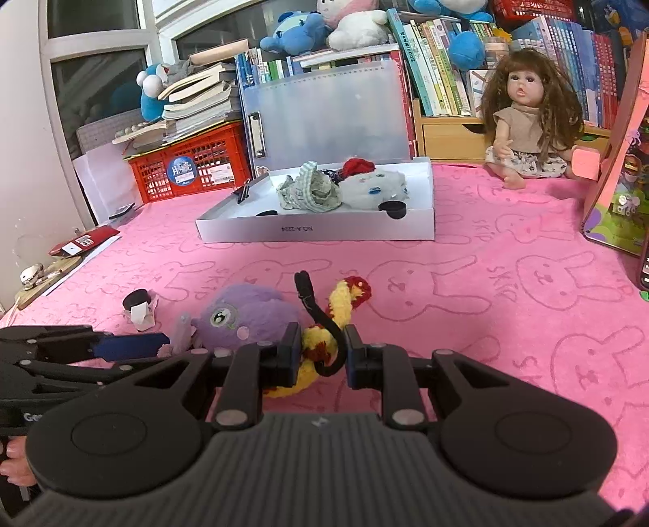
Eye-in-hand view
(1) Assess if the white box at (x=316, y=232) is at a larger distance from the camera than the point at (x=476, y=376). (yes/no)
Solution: yes
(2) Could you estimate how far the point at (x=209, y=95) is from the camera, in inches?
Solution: It's about 21.5 inches away.
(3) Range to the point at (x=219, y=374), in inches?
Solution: Roughly 3.4 inches.
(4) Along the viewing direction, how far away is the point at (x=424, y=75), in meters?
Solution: 0.504 meters.
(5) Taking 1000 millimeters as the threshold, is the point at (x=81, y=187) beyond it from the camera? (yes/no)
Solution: no
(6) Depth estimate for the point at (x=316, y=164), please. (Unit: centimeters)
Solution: Close to 38.9 centimeters.
